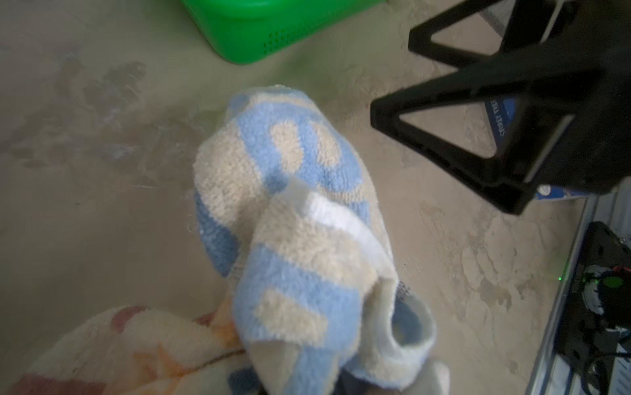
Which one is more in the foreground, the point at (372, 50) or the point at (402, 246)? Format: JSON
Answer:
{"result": "point at (402, 246)"}
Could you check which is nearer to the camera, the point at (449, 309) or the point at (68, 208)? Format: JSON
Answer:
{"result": "point at (68, 208)"}
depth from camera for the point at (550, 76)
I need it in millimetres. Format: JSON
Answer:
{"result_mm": 69}
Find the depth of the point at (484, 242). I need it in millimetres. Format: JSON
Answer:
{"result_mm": 273}
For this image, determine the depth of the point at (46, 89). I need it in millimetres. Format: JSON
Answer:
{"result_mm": 198}
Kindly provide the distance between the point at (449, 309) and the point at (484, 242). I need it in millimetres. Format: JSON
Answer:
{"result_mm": 95}
